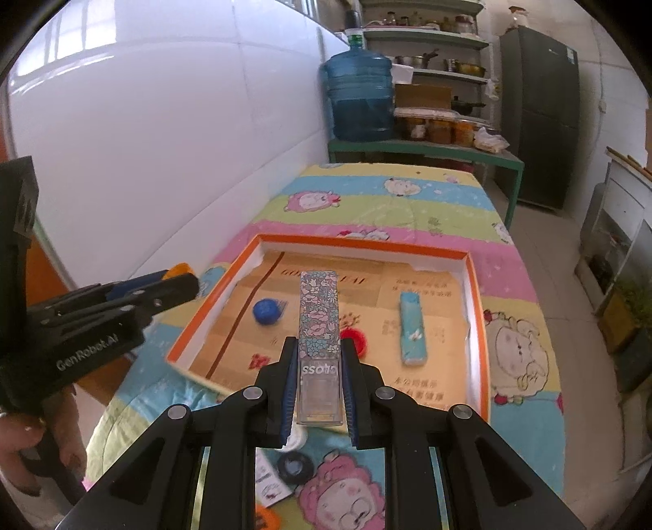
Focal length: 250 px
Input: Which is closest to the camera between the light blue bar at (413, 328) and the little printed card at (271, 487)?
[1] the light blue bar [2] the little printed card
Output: 2
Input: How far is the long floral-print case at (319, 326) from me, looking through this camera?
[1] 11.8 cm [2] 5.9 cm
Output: 1
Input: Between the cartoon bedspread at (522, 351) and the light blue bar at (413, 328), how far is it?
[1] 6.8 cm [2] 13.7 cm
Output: 2
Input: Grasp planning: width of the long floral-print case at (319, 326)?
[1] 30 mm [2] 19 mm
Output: 2
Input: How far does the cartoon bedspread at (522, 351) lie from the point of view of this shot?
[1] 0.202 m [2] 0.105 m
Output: 1
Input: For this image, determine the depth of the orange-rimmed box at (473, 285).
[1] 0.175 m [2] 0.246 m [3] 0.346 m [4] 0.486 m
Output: 2
